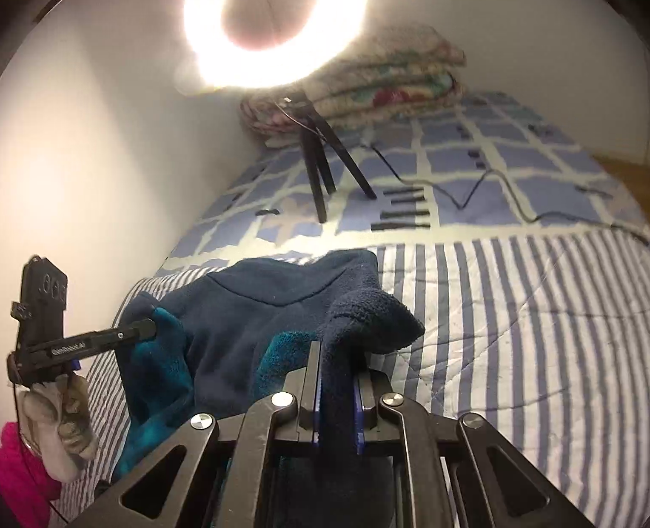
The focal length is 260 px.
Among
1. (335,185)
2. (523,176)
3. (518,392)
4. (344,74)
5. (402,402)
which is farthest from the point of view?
(344,74)

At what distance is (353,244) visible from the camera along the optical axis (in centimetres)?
33.0

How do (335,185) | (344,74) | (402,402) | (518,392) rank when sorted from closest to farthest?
(402,402) < (518,392) < (335,185) < (344,74)

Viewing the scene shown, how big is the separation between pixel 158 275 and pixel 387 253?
523mm

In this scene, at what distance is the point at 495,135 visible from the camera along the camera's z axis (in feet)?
1.463

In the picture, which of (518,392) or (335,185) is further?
(335,185)

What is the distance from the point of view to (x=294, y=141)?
81.9 centimetres

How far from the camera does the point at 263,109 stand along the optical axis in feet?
2.621

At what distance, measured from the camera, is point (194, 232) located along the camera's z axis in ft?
1.967

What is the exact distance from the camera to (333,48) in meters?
0.284

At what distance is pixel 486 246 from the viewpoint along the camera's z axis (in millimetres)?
244

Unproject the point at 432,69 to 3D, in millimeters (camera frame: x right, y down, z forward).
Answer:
(322, -594, 581)

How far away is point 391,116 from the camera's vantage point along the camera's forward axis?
27.54 inches

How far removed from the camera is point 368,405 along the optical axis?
73mm

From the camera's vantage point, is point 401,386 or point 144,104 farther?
point 144,104

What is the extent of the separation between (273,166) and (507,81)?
1079mm

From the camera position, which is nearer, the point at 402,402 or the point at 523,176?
the point at 402,402

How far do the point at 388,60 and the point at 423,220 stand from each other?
63.7 cm

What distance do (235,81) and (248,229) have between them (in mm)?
272

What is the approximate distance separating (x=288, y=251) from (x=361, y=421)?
31.5 centimetres

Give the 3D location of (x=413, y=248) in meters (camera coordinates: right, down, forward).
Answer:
(0.099, -0.018, 0.281)

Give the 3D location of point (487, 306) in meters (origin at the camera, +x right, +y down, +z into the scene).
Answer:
(0.145, 0.037, 0.199)

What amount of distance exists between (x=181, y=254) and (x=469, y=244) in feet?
1.851
